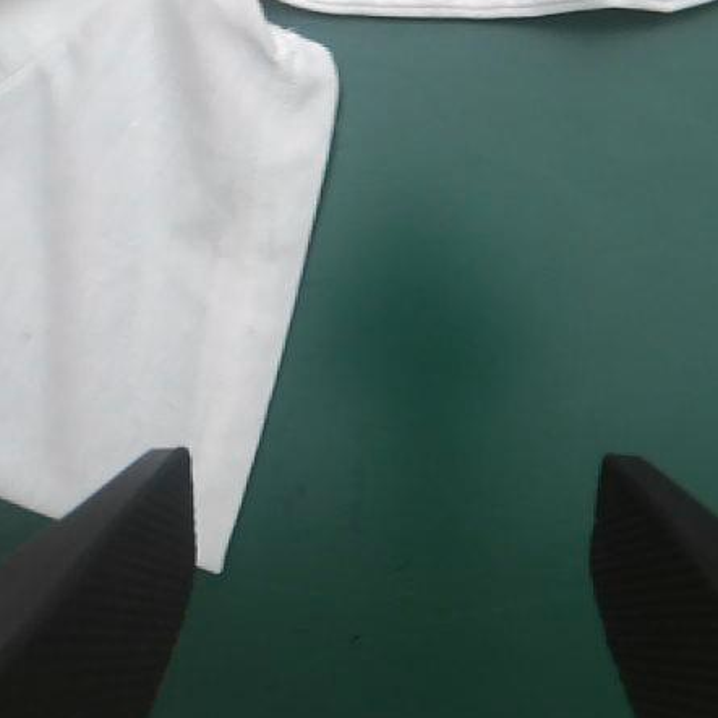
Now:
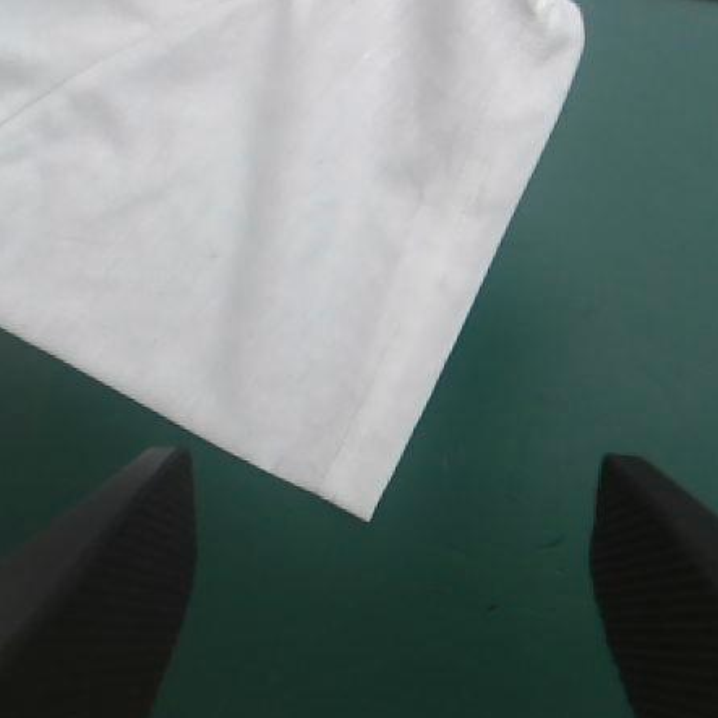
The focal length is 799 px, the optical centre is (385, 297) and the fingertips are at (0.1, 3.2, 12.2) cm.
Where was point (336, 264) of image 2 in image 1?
[146, 327]
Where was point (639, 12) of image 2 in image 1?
[387, 43]
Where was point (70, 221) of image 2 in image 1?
out of view
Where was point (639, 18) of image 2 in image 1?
[388, 50]
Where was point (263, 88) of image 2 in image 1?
[42, 168]
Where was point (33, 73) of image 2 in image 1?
out of view
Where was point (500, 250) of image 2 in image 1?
[301, 290]
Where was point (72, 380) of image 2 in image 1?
out of view
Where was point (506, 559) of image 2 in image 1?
[360, 589]
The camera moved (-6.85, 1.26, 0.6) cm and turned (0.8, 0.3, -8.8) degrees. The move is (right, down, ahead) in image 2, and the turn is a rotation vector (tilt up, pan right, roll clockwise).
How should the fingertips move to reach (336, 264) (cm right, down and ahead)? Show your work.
Same point in image 1: (146, 327)
Lens distortion: small
Corrected for the turn = (146, 327) rotated by (-0.8, -0.3, 8.8) degrees = (139, 301)
Disparity in x = 139 - 336 = -197 px
Pixels from centre = 139 - 385 = -246 px
Depth = (focal length * move right - pixels from centre * move ahead) / disparity = (799 * (-6.85) - (-246) * 0.6) / (-197) = (-5473.15 - (-147.6)) / (-197) = -5325.55 / (-197) = 27.0 cm
Right of the camera = (x - centre x) * depth / focal length = (336 - 385) * 27.0 / 799 = -1.7 cm
Down from the camera = (y - centre y) * depth / focal length = (264 - 297) * 27.0 / 799 = -1.1 cm
From the fingertips = (right, down, depth) - fingertips = (-1.7, -1.1, 27.0) - (0.1, 3.2, 12.2) = (-1.8, -4.3, 14.8) cm
Is that point where the fingertips would close? no
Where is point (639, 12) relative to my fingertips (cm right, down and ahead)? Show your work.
Same point in image 1: (387, 43)
Lens distortion: small
Corrected for the turn = (387, 43) rotated by (-0.8, -0.3, 8.8) degrees = (421, 58)
Disparity in x = 421 - 639 = -218 px
Pixels from centre = 421 - 385 = 36 px
Depth = (focal length * move right - pixels from centre * move ahead) / disparity = (799 * (-6.85) - 36 * 0.6) / (-218) = (-5473.15 - 21.6) / (-218) = -5494.75 / (-218) = 25.2 cm
Right of the camera = (x - centre x) * depth / focal length = (639 - 385) * 25.2 / 799 = 8.0 cm
Down from the camera = (y - centre y) * depth / focal length = (12 - 297) * 25.2 / 799 = -9.0 cm
From the fingertips = (right, down, depth) - fingertips = (8.0, -9.0, 25.2) - (0.1, 3.2, 12.2) = (7.9, -12.2, 13.0) cm
Is that point where the fingertips would close? no
